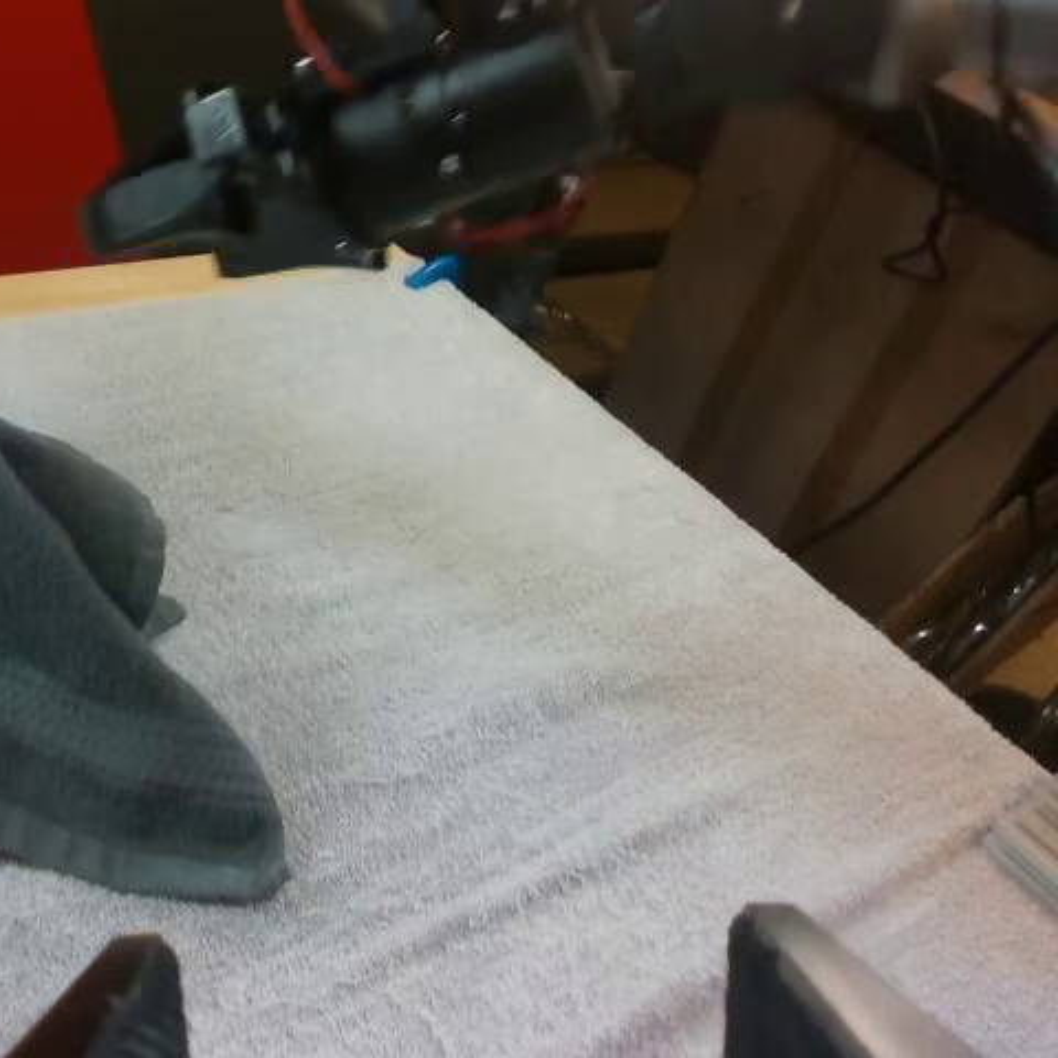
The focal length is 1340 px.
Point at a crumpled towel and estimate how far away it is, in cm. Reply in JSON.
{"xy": [3, 664], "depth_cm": 49.2}
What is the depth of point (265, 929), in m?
0.47
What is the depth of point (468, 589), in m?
0.66
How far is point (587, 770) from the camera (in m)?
0.57
